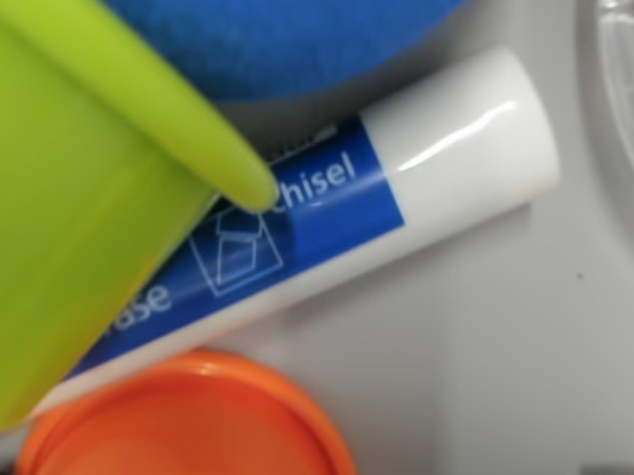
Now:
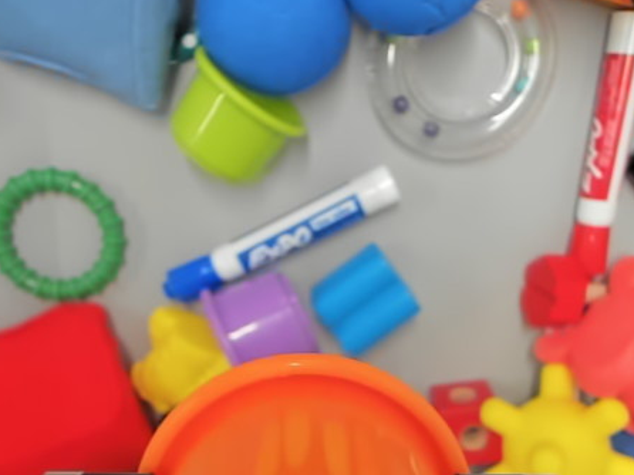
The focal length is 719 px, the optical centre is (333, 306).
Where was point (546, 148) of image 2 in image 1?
out of view
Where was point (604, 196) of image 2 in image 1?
out of view
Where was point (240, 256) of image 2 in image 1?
out of view
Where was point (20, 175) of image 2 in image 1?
out of view
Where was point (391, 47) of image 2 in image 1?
out of view
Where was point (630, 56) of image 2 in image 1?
out of view
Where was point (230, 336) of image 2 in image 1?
out of view
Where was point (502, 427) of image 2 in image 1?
out of view
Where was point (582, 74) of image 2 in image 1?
out of view
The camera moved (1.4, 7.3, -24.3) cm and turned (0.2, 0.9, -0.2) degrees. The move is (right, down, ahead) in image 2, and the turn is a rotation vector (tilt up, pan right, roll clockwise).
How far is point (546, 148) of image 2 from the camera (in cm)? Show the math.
In image 1: out of view, so can't triangulate
Estimated depth ≈ 34.7 cm
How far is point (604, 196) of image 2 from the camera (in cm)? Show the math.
In image 1: out of view, so can't triangulate
Estimated depth ≈ 33.8 cm
